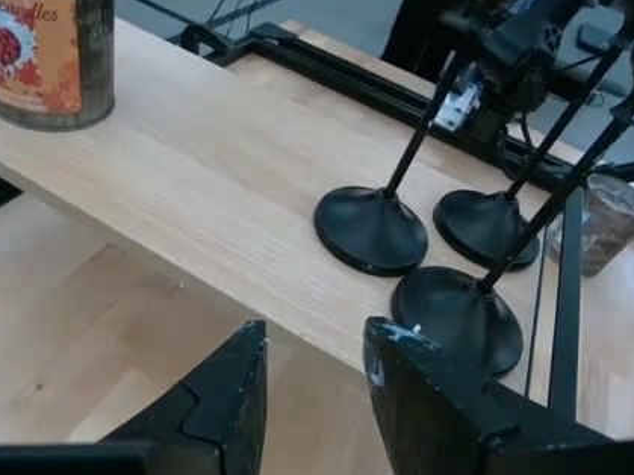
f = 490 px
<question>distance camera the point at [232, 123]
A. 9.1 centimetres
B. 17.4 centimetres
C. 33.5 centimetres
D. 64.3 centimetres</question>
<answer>C.</answer>
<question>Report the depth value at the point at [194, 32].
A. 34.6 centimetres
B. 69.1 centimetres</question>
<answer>B.</answer>
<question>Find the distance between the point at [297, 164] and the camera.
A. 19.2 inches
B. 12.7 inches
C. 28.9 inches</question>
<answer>B.</answer>
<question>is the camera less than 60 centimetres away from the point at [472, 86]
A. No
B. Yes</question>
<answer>A.</answer>
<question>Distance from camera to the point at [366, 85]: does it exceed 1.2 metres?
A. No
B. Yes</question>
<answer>A.</answer>
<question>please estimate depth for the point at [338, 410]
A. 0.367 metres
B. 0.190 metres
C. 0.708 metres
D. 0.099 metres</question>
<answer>A.</answer>
